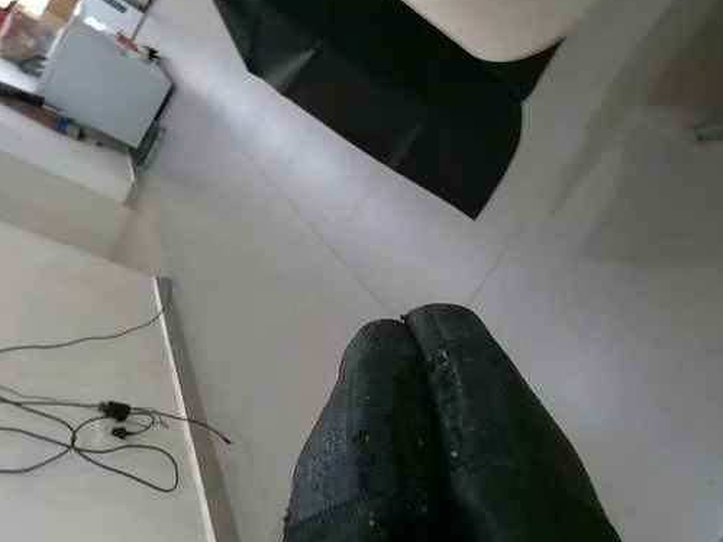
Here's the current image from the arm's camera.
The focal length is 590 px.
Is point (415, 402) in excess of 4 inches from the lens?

no

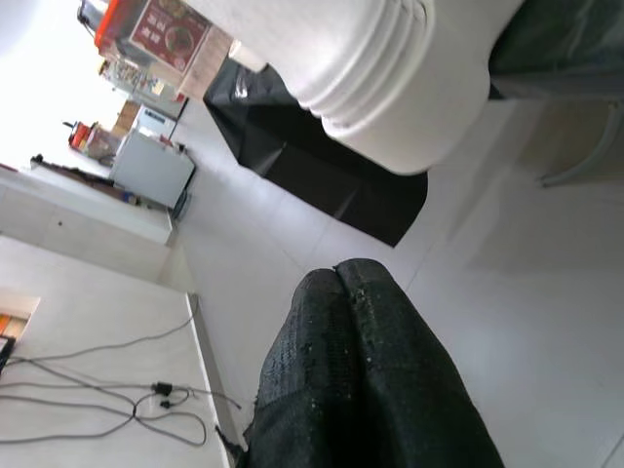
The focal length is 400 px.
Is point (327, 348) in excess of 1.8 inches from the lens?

yes

